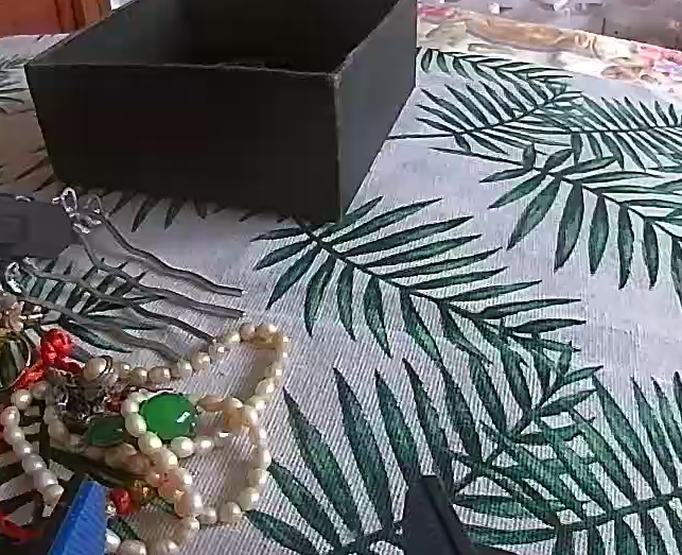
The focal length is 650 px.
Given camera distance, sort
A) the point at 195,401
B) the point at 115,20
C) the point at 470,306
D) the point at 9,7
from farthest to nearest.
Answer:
the point at 9,7 > the point at 115,20 > the point at 470,306 > the point at 195,401

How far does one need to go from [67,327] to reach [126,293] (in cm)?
2.3

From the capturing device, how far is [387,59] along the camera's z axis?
0.25 metres

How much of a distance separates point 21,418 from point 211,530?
0.07 m

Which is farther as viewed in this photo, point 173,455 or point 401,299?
point 401,299

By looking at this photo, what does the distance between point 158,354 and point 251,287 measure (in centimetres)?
3.8

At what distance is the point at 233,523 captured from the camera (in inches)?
5.55

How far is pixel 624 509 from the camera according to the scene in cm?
14.2

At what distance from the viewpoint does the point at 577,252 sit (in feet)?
0.72

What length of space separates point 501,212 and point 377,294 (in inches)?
2.64

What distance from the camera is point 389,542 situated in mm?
138

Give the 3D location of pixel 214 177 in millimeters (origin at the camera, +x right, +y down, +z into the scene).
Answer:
(-45, -36, 232)

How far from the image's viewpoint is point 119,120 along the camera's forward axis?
0.744 ft

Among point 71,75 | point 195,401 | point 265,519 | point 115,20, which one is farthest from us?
point 115,20

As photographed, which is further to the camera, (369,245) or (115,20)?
(115,20)

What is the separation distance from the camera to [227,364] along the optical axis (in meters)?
0.18

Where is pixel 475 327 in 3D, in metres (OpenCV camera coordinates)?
(0.040, 0.014, 0.191)

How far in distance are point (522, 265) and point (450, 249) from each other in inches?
0.99

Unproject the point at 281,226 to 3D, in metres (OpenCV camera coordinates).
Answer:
(-0.021, -0.018, 0.230)

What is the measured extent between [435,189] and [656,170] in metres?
0.11

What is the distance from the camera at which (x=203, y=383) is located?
0.573 feet

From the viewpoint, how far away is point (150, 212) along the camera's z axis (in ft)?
0.79

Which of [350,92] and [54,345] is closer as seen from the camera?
[54,345]
